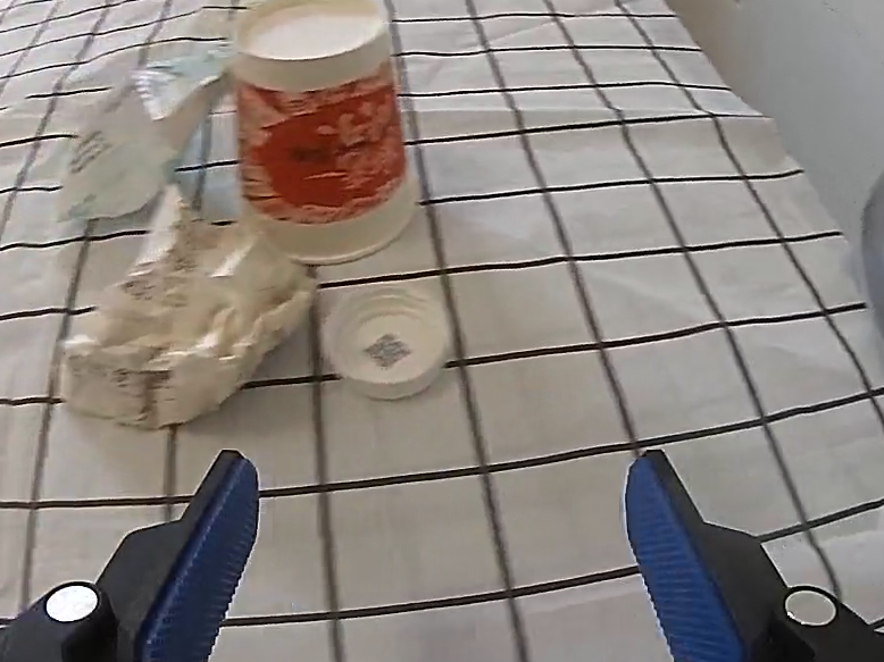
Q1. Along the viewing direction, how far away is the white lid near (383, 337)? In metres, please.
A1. From the viewpoint of this photo, the white lid near (383, 337) is 0.230 metres away.

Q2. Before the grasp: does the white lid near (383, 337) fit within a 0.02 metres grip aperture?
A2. Nope

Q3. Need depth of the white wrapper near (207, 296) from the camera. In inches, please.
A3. The white wrapper near (207, 296) lies at roughly 7.5 inches from the camera.

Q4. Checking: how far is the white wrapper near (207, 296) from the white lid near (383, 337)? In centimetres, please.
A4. A straight line from the white wrapper near (207, 296) to the white lid near (383, 337) would be 6.3 centimetres long.

